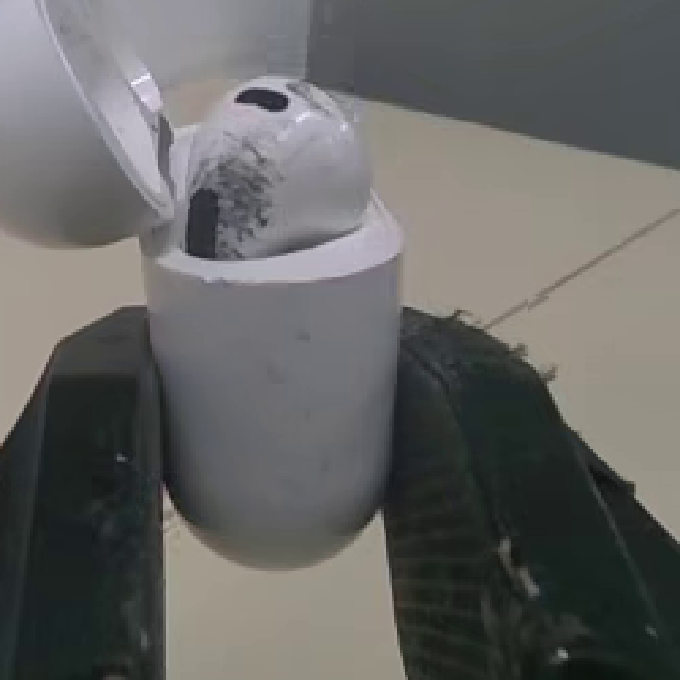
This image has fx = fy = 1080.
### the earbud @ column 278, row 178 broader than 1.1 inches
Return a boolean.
False

